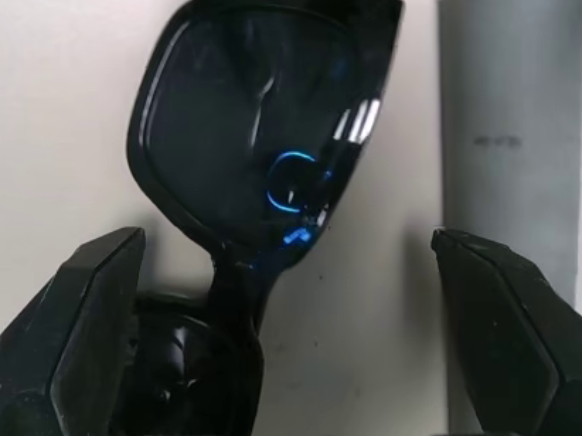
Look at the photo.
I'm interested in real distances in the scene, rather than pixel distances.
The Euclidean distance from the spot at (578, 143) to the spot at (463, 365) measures 2.3 in.
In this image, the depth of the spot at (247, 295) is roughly 5.2 in.
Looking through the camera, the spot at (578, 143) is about 5.2 in away.
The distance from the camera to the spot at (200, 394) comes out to 5.3 in.
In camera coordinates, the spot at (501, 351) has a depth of 3.9 in.
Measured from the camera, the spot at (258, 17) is 4.6 in away.
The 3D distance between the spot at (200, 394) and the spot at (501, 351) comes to 2.7 in.
